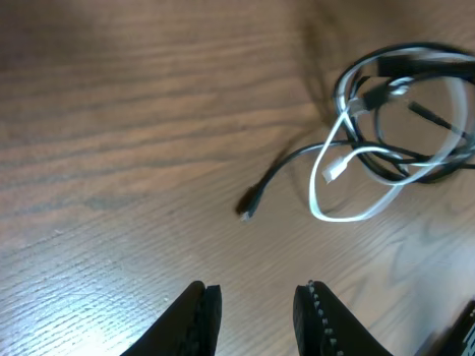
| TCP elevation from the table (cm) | 14.4 |
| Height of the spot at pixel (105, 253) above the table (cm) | 0.0 |
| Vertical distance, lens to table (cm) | 21.9 |
